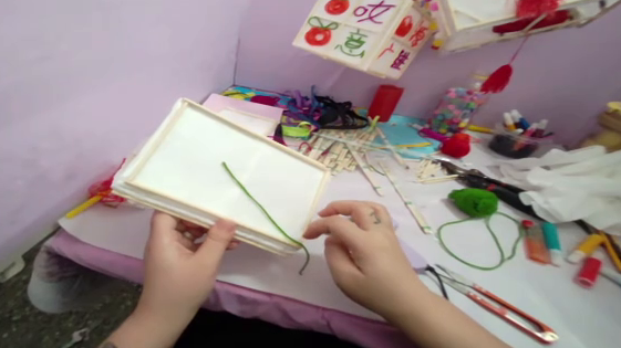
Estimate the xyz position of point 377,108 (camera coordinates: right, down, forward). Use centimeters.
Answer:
(14.4, -19.7, 77.9)

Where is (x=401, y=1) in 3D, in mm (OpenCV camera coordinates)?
(133, -336, 485)

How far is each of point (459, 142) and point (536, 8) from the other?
1.082 ft

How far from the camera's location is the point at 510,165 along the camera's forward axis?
2.374ft

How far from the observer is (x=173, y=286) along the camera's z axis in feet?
0.94

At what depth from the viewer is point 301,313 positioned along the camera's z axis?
38.0 cm

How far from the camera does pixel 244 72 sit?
2.759 ft

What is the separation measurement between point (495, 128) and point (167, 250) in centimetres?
72.8

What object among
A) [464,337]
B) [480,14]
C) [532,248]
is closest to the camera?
[464,337]

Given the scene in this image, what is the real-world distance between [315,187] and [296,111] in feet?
1.24

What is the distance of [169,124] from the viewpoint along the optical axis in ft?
1.01

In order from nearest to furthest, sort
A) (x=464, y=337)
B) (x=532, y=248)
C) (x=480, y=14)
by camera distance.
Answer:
(x=464, y=337) < (x=480, y=14) < (x=532, y=248)

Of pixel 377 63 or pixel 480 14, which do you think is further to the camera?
pixel 377 63

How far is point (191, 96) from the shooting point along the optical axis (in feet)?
2.03

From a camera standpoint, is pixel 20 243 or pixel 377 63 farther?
pixel 377 63

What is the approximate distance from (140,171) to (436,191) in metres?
0.46

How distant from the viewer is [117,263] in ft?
1.26

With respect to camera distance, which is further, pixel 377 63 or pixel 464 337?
pixel 377 63

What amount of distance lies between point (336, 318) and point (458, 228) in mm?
248

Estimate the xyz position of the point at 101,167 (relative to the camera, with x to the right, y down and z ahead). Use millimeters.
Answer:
(-260, -9, 403)

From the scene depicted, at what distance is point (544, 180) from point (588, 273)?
0.587 ft

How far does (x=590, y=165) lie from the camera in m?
0.62

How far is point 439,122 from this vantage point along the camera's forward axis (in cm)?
78.9
